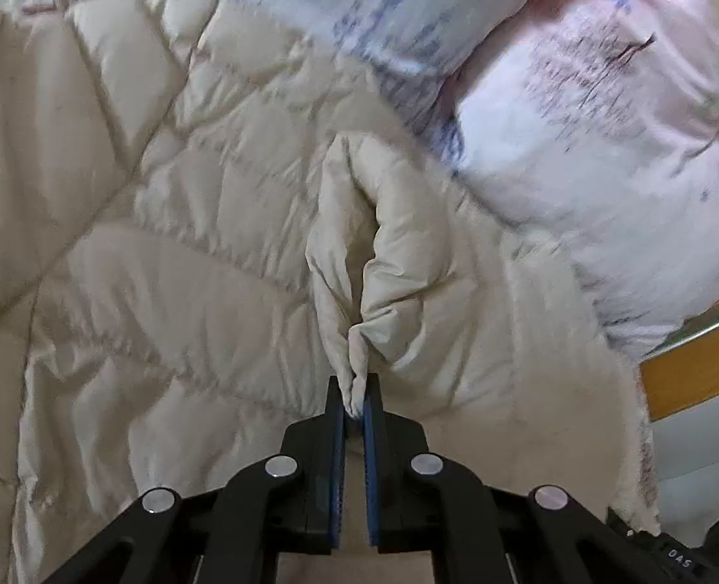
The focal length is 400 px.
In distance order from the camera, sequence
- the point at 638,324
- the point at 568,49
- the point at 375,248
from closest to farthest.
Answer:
the point at 375,248
the point at 568,49
the point at 638,324

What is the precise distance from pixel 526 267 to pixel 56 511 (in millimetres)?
305

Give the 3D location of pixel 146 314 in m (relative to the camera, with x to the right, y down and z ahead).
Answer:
(-0.056, 0.006, 0.095)

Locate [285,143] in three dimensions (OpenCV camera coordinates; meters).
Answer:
(-0.030, -0.061, 0.153)

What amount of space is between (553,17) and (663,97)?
0.125 metres

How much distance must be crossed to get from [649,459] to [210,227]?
0.726m

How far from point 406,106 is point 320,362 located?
0.206 meters

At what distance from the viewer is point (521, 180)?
276mm

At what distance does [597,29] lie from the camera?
215 millimetres

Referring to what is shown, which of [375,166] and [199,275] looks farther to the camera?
[375,166]

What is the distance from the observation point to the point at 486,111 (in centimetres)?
25.9

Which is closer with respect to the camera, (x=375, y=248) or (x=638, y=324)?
(x=375, y=248)

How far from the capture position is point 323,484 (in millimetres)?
77

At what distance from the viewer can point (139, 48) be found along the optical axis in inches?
4.68

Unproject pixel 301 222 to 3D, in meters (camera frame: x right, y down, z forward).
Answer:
(-0.022, -0.026, 0.146)

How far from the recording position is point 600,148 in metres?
0.257

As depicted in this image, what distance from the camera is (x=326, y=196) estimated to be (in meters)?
0.154

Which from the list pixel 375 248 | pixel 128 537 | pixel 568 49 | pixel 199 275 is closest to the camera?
pixel 128 537

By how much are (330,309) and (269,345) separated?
25 mm

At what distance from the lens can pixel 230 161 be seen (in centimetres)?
13.5

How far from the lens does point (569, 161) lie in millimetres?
263

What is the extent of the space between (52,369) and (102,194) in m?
0.055

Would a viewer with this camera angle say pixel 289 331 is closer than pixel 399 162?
Yes
